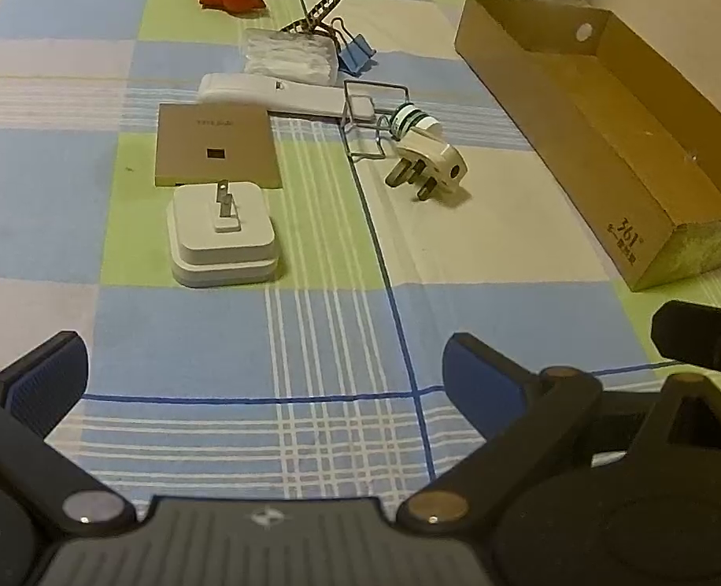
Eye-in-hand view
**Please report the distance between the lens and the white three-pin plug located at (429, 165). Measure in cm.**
39.9 centimeters

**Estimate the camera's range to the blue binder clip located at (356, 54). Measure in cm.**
51.0 centimeters

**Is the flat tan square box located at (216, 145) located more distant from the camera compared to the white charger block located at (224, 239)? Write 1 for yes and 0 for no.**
1

